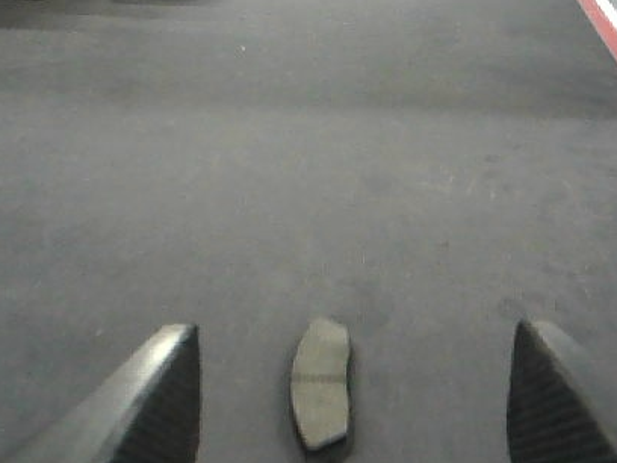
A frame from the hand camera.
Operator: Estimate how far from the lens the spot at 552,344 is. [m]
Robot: 0.108 metres
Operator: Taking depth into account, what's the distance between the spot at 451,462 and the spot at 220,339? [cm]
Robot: 16.4 centimetres
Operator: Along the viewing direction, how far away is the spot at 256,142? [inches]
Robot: 27.7 inches
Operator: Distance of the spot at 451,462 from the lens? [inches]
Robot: 16.0 inches
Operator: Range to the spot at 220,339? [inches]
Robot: 19.1 inches
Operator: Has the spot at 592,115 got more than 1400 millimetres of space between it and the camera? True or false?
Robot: false
